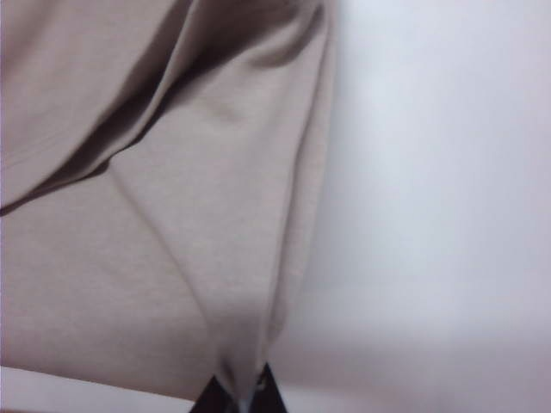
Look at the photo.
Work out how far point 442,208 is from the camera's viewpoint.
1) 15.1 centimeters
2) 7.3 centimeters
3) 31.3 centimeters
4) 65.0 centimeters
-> 1
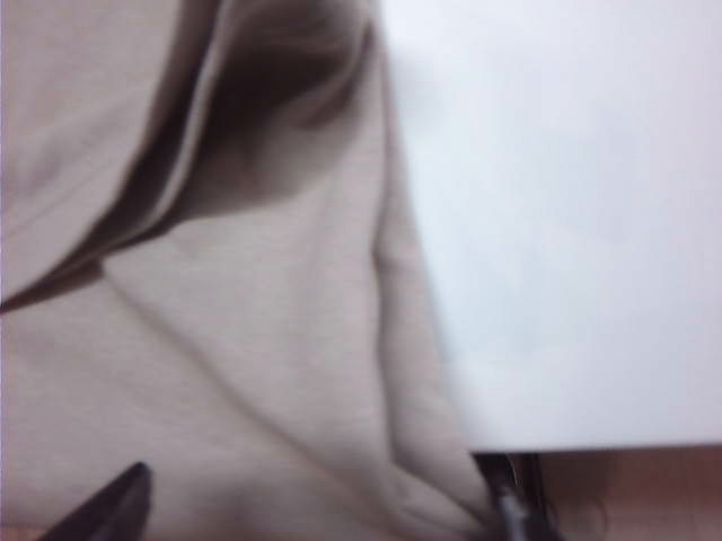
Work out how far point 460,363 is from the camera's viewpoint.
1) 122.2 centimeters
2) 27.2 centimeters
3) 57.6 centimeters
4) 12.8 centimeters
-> 4
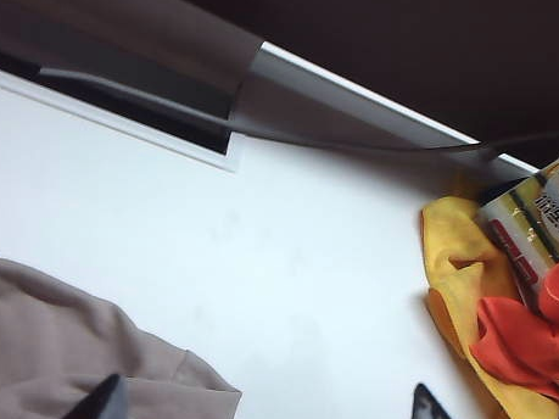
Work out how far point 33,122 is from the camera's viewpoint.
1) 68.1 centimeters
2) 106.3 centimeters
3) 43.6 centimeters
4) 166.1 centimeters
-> 3
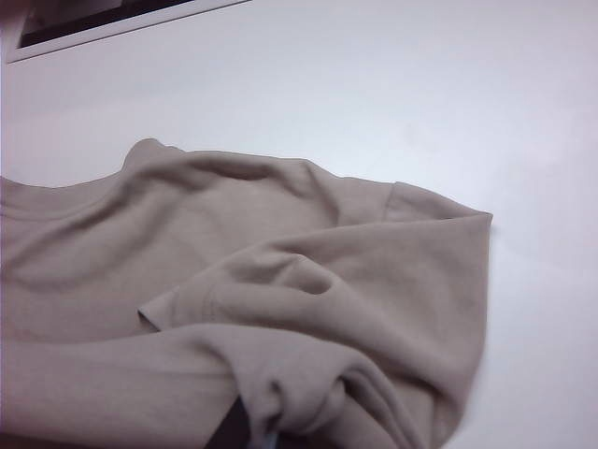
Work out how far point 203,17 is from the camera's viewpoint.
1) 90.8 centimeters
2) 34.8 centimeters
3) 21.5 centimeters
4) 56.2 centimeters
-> 2
